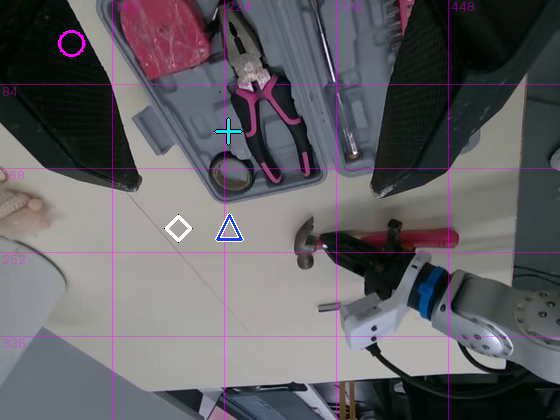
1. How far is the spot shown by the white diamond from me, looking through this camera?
About 0.408 metres
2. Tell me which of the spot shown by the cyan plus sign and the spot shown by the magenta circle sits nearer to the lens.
The spot shown by the magenta circle
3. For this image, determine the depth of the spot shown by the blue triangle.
About 0.398 metres
